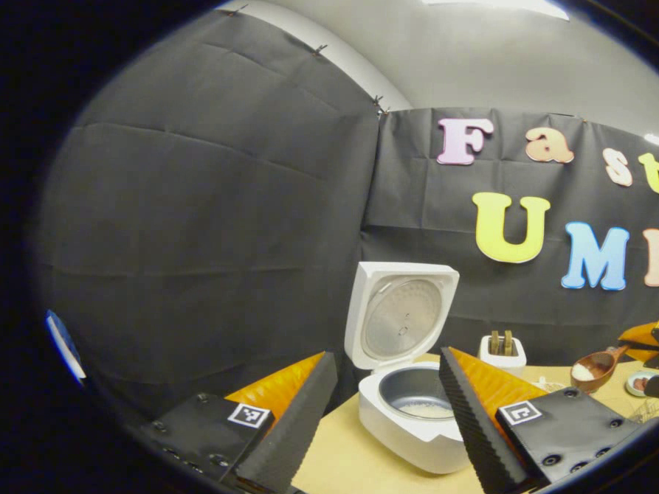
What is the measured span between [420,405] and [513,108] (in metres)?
1.57

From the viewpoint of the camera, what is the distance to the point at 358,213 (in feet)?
3.58

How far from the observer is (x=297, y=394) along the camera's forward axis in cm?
9.4

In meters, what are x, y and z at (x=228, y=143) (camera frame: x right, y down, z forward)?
(-0.331, -0.350, 0.613)

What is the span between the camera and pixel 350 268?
3.483 ft

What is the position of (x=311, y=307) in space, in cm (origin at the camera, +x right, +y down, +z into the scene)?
(-7.9, 26.1, 88.8)

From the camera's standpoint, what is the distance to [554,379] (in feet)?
1.25

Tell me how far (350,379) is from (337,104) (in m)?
1.48

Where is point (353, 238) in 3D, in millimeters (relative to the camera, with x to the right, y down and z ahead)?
(107, -44, 1069)

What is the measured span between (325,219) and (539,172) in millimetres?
994

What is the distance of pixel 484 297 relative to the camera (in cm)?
77.1

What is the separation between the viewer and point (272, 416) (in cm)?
7.2

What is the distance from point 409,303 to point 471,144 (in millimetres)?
994

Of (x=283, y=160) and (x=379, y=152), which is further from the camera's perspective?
(x=379, y=152)

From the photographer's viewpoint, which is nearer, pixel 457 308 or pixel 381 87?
pixel 457 308

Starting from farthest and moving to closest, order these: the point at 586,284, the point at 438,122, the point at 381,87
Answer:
the point at 381,87, the point at 438,122, the point at 586,284

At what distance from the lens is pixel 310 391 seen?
9.9 cm

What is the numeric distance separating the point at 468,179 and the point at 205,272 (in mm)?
1100

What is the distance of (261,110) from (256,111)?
0.073 feet

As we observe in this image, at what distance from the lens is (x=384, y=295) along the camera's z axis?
39.4 centimetres

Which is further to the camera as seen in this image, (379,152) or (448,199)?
(379,152)

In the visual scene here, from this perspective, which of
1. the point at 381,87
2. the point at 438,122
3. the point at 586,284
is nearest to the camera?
the point at 586,284

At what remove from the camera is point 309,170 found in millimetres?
870
